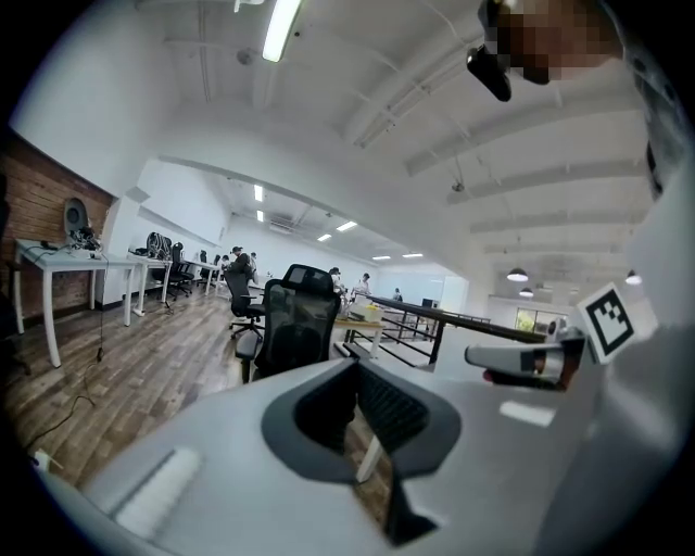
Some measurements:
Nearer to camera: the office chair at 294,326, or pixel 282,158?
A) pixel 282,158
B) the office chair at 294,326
B) the office chair at 294,326

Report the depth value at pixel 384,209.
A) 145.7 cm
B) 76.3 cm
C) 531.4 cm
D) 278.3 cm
D) 278.3 cm

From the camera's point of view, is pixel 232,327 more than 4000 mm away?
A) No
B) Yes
A) No

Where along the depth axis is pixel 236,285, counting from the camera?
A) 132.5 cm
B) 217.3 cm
B) 217.3 cm

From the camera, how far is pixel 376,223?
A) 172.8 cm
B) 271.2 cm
B) 271.2 cm

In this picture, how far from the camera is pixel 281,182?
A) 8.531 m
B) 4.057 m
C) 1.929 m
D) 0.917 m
C) 1.929 m

